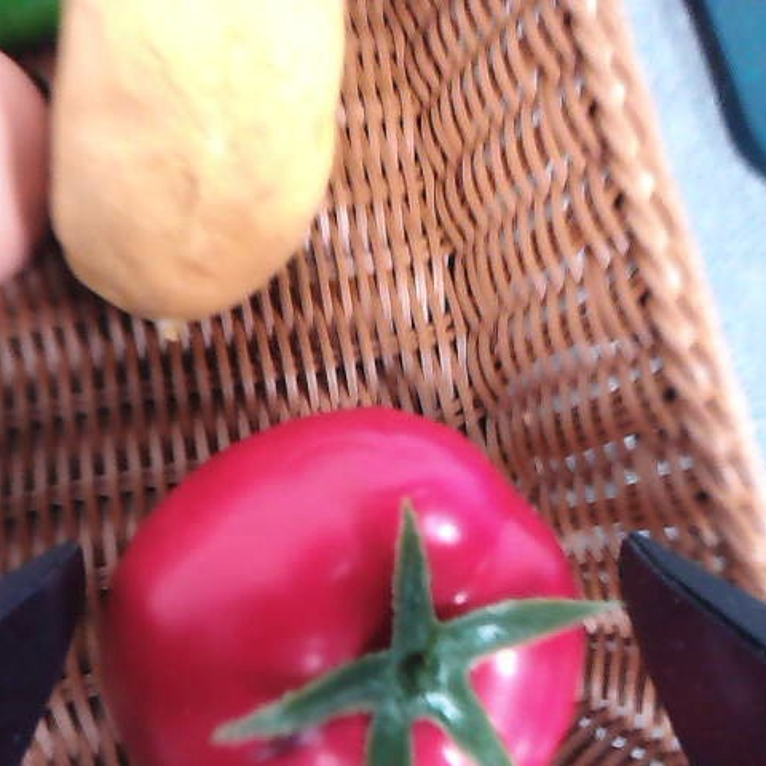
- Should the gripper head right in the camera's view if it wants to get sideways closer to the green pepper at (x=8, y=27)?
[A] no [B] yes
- A
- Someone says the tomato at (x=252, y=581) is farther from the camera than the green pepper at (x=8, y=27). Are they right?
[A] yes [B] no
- B
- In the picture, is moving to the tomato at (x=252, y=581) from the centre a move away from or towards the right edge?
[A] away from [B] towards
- A
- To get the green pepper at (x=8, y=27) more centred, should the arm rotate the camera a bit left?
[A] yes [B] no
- A
